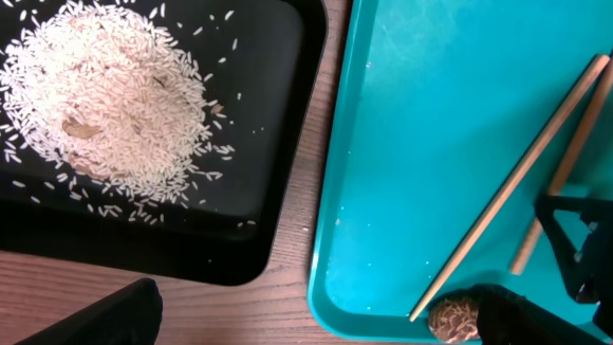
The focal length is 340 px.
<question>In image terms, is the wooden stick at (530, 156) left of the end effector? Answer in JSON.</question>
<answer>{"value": false}</answer>
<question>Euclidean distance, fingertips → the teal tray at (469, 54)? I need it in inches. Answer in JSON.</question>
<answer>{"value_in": 7.7}</answer>
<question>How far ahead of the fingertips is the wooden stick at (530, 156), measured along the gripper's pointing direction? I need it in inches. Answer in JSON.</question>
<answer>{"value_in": 6.2}</answer>
